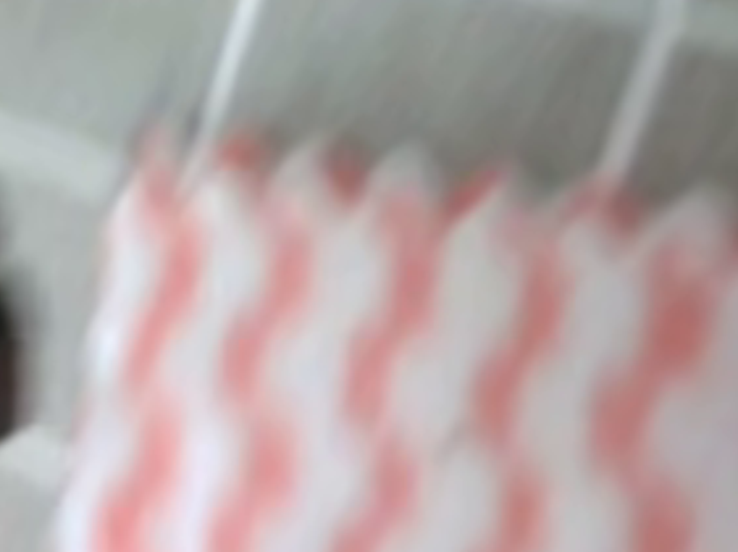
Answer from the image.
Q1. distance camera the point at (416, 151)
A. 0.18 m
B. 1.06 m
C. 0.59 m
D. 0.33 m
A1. A

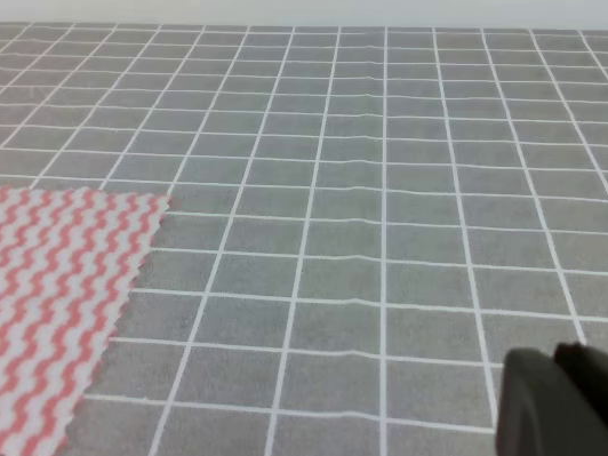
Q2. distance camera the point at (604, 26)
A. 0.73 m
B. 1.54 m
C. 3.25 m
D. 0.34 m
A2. A

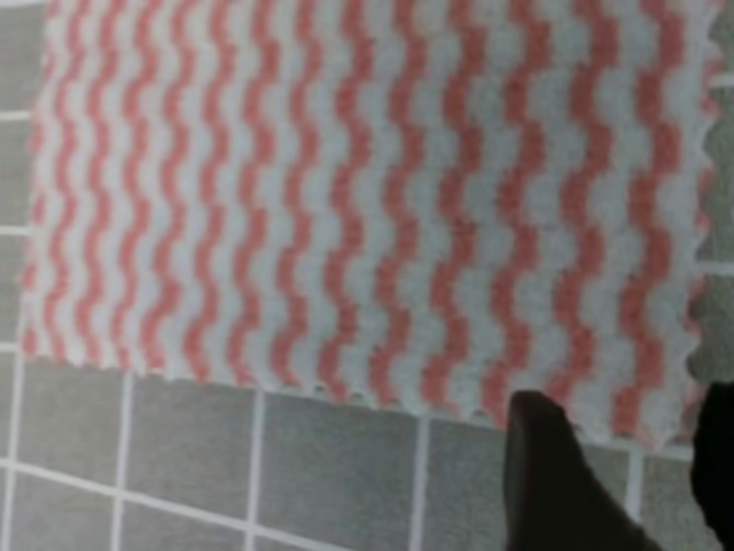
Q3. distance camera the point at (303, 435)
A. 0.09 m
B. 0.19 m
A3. B

